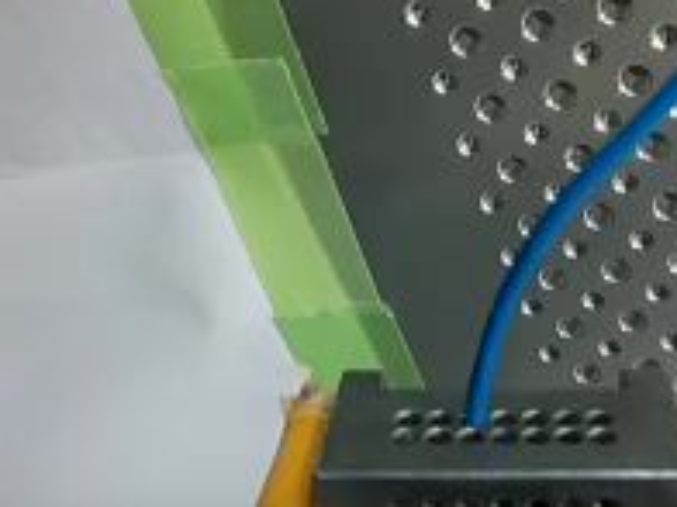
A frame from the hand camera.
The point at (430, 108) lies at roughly 28.9 cm from the camera.
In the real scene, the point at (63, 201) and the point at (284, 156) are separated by 9.1 cm, point to point.
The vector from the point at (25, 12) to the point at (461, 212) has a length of 13.8 cm.
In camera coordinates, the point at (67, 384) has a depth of 43.5 cm.
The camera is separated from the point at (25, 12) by 32.0 cm.
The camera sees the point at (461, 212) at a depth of 30.8 cm.
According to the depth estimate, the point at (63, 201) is 36.7 cm from the camera.
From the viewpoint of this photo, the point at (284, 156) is 31.8 cm away.
